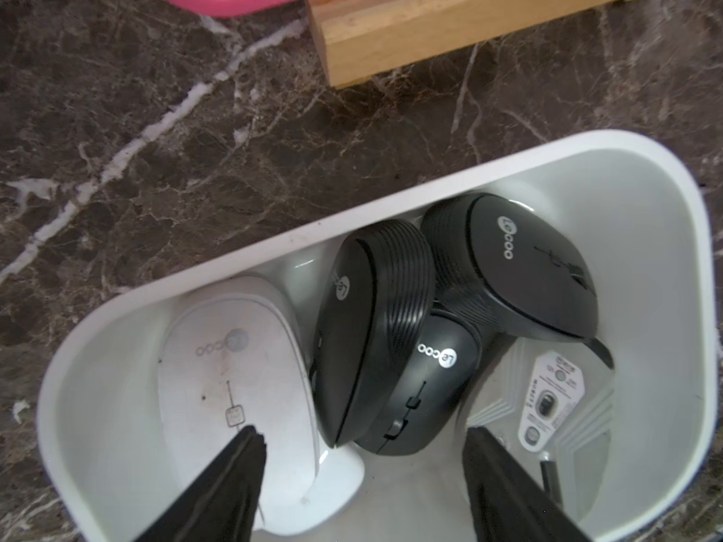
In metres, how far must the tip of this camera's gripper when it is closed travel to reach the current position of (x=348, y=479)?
0.08

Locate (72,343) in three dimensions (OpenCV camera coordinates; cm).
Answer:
(-8.9, 2.1, 9.4)

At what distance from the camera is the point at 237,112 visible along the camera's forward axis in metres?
0.14

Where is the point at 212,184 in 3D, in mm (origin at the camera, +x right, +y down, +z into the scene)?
(-73, -40, 149)

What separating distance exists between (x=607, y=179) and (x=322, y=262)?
12.9cm

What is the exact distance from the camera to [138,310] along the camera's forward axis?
0.10 meters

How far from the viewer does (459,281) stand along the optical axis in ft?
0.42

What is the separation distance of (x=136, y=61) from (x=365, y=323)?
149mm

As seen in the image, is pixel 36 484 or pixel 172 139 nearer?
pixel 172 139

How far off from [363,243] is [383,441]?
0.10 metres

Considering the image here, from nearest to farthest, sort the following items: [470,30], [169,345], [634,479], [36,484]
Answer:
[470,30], [169,345], [634,479], [36,484]

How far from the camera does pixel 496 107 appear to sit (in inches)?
6.25

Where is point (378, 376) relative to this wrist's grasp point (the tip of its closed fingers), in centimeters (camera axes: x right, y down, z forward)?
(0.5, -1.3, 1.9)

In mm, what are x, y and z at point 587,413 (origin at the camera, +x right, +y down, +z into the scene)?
(108, 64, 144)

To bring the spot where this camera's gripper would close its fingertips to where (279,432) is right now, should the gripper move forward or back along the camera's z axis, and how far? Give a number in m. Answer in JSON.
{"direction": "forward", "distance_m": 0.031}

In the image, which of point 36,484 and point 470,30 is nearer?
point 470,30

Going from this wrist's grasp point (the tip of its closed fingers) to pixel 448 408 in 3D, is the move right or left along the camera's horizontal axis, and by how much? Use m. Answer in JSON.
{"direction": "right", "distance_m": 0.044}

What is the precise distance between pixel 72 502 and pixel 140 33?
174 mm

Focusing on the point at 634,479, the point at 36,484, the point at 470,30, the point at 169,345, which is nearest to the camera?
the point at 470,30

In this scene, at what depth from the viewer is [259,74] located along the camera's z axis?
142 millimetres

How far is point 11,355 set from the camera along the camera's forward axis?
153 mm

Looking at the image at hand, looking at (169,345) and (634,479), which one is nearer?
(169,345)

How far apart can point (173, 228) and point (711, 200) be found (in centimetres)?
31.2

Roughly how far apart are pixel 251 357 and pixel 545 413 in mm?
137

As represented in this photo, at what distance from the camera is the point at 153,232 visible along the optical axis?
150mm

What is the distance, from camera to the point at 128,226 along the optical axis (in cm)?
14.8

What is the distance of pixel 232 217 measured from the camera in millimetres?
153
